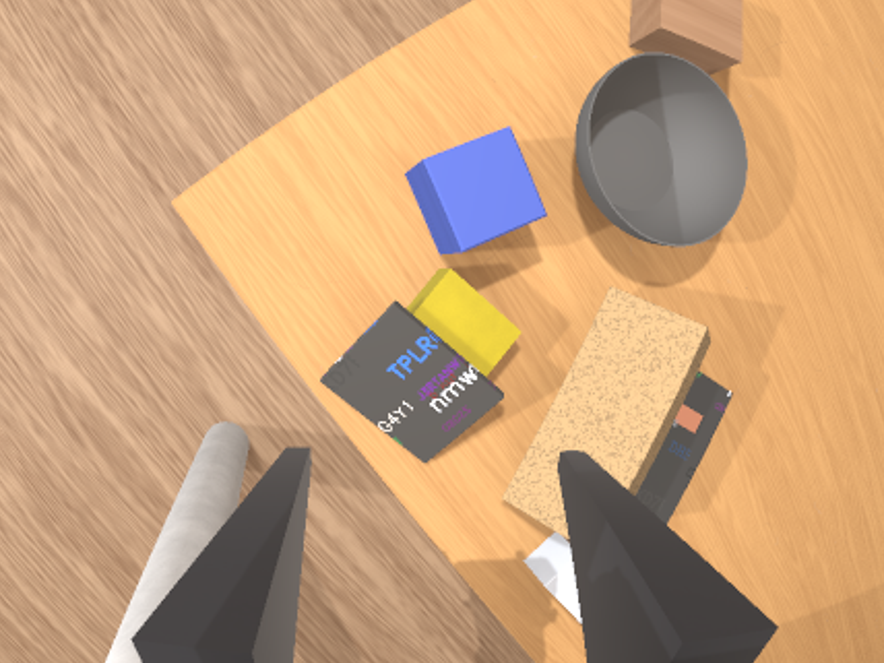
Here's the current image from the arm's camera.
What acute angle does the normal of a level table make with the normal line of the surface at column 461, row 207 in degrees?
0
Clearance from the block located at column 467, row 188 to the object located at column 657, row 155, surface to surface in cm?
3.9
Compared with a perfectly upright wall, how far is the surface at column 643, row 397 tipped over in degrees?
44
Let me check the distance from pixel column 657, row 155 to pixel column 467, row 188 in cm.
17.8
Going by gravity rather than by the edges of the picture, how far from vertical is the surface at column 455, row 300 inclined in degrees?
90
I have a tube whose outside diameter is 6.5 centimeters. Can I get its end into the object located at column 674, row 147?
yes
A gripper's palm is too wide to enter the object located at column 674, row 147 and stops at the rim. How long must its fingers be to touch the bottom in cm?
5.5
